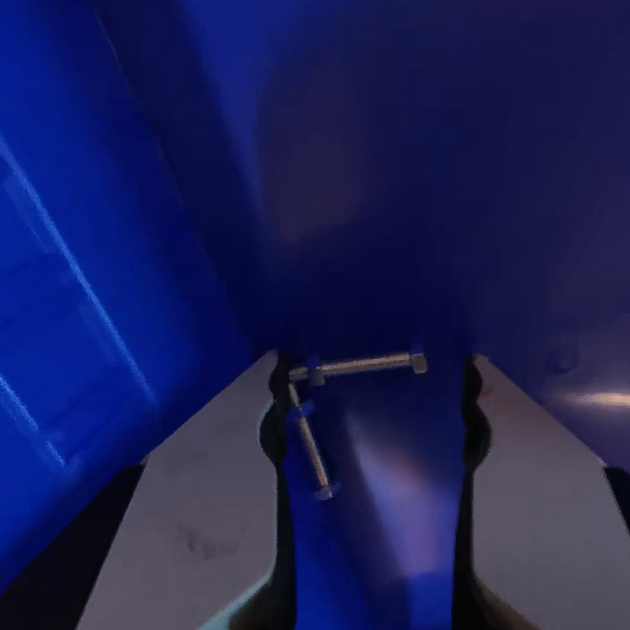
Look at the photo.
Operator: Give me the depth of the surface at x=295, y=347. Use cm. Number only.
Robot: 16.4
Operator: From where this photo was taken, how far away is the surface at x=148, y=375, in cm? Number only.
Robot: 11.9
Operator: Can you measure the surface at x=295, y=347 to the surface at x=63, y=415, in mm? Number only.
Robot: 79
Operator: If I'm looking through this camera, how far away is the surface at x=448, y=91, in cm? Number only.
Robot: 13.3
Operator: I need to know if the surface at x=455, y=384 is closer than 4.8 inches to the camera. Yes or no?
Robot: no
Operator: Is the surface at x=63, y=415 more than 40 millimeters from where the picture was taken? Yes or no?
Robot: yes
